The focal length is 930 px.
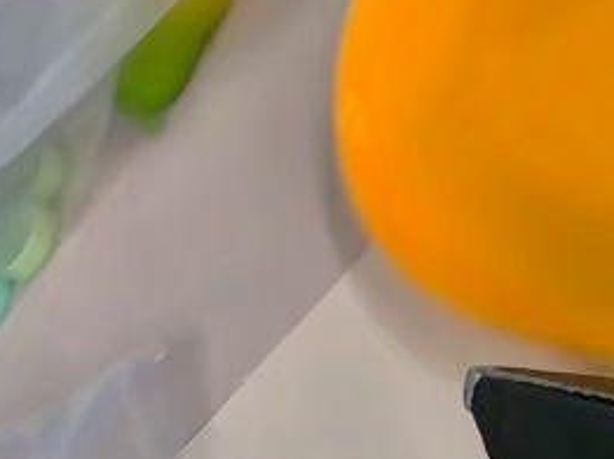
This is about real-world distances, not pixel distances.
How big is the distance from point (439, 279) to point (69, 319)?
7.32 inches

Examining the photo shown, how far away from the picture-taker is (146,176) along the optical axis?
36.1 centimetres

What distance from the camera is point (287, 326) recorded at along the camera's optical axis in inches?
10.56

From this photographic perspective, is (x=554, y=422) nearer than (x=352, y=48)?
Yes

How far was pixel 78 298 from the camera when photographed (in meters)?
0.355

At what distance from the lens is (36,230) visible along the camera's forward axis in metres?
0.378

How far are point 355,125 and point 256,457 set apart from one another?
0.091 m

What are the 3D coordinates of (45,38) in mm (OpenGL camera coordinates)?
(-84, 62, -300)

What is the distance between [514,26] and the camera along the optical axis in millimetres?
258

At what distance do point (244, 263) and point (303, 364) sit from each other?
5.0 centimetres

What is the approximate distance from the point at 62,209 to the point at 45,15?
0.325ft

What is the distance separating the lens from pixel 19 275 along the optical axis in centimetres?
38.4

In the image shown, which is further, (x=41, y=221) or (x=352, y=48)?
(x=41, y=221)

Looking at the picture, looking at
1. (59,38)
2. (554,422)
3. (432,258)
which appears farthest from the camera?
(59,38)

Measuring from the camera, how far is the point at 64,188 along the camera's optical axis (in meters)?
0.371

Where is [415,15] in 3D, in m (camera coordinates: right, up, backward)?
(0.028, 0.057, -0.270)

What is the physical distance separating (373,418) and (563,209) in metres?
0.064

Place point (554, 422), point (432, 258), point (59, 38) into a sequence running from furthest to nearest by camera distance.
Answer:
point (59, 38)
point (432, 258)
point (554, 422)

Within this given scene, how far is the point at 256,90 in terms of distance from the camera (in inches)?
13.31

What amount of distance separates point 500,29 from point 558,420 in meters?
0.185

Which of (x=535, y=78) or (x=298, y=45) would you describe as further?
(x=298, y=45)

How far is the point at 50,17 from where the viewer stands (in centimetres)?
29.8

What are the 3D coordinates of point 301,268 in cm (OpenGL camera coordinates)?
(-0.2, -1.1, -27.7)
